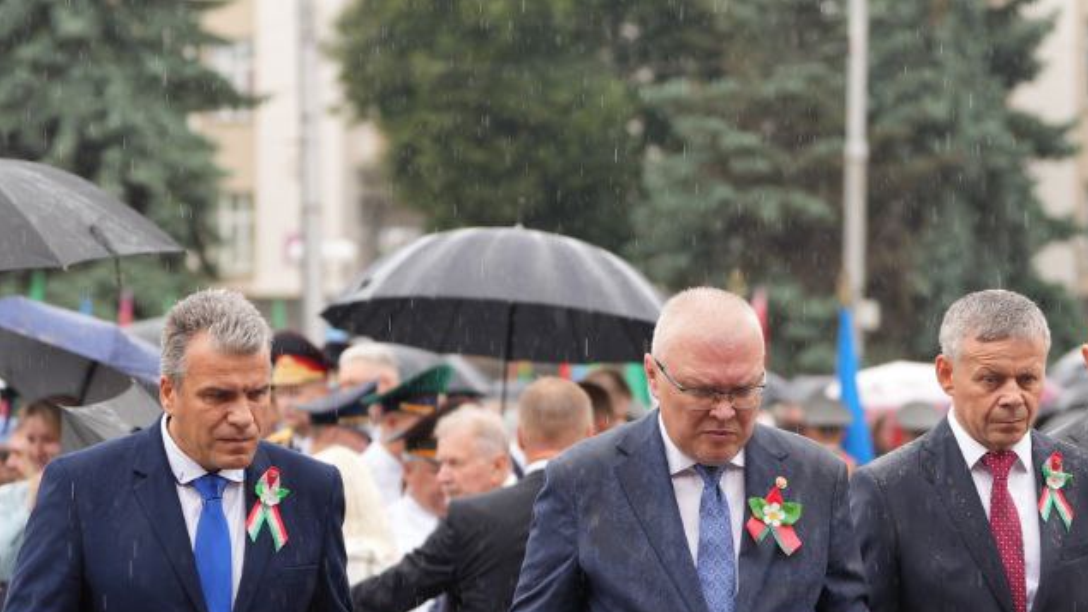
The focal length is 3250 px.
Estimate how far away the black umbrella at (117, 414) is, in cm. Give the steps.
Edges: (59, 437), (160, 405)
True size ≈ 36.1 cm
Size in pixels = sqrt((160 - 59)^2 + (437 - 405)^2) = 106 px
Depth = focal length * true size / size in pixels = 3250 * 36.1 / 106 = 1106.8 cm
